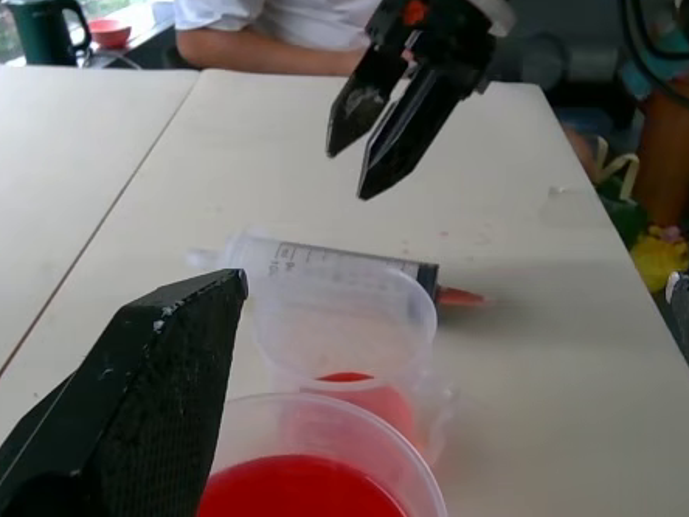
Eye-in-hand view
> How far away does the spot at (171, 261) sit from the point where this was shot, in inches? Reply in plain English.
The distance between the lens and the spot at (171, 261) is 16.5 in.
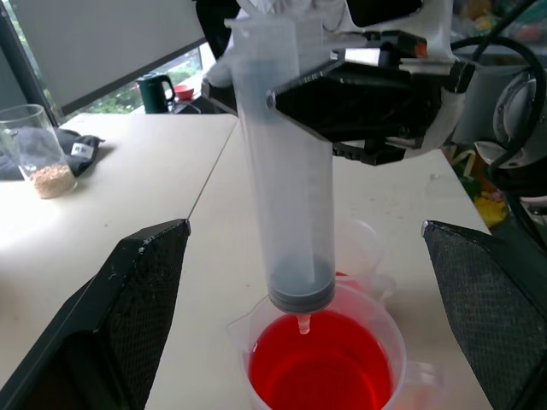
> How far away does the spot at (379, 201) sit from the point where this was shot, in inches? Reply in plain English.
The distance between the lens and the spot at (379, 201) is 18.3 in.
